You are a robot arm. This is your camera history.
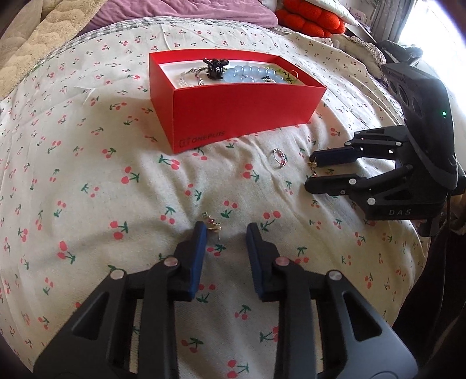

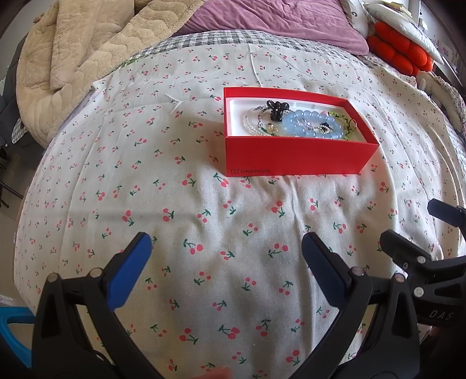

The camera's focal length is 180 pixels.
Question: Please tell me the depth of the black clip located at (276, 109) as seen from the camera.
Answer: I'd estimate 7.0 in.

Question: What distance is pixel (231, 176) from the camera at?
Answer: It's 7.5 in away.

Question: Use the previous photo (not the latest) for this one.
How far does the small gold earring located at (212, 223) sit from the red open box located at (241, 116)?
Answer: It comes to 3.5 in.

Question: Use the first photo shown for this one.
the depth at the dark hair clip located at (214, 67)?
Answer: The depth is 5.6 in.

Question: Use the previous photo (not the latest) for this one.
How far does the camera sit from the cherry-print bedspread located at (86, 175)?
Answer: About 4.1 in from the camera.

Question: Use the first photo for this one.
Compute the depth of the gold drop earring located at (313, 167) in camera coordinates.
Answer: 6.6 in, roughly.

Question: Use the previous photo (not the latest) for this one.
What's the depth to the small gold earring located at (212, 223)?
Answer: The small gold earring located at (212, 223) sits about 4.5 in away.

